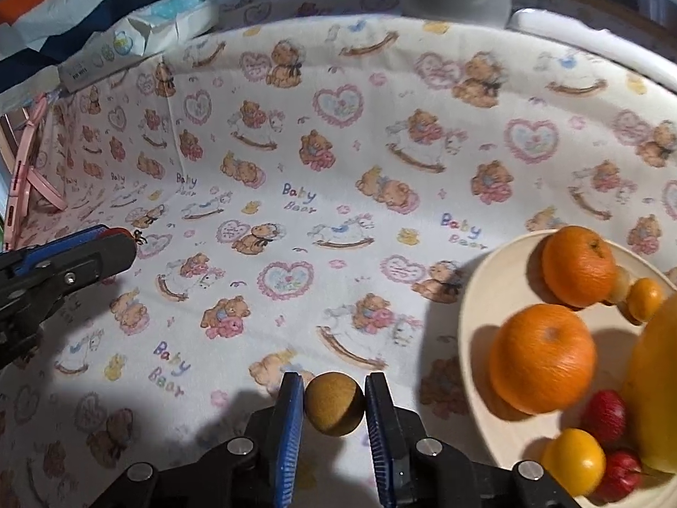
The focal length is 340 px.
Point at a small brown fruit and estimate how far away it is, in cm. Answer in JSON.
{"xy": [334, 402], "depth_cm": 11.5}
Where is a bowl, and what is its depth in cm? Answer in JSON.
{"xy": [487, 277], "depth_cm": 17.0}
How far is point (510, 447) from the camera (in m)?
0.124
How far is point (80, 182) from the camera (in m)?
0.376
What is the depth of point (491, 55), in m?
0.145
